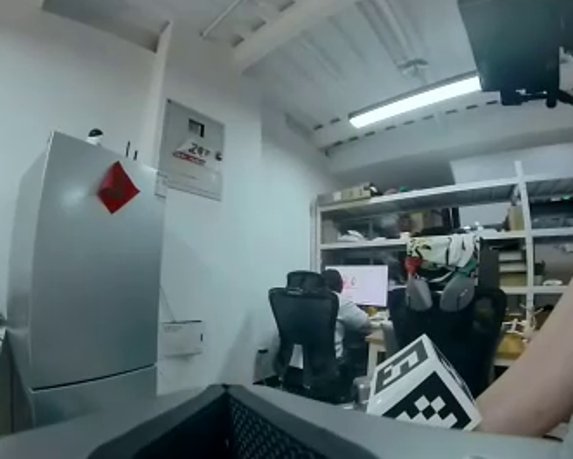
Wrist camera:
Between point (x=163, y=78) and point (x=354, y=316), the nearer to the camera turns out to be point (x=163, y=78).
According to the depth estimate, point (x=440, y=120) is 2.95 metres from the camera.
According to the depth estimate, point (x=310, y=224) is 3.08 metres from the camera.
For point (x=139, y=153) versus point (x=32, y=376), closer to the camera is point (x=32, y=376).
